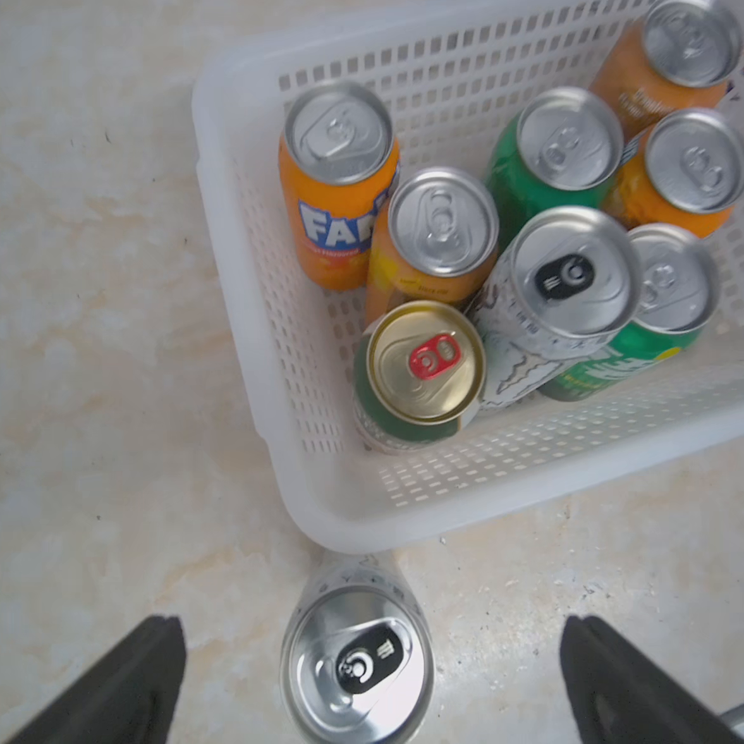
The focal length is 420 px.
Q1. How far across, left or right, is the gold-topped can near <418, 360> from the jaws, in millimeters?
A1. Maybe 28 millimeters to the right.

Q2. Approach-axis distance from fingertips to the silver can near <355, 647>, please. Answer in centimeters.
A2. It's 3.0 centimeters.

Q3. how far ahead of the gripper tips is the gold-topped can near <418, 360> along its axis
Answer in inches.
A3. I'd say 4.4 inches.

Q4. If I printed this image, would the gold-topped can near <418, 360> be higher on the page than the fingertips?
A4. Yes.

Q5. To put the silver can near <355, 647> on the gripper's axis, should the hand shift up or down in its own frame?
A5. The gripper should go down.

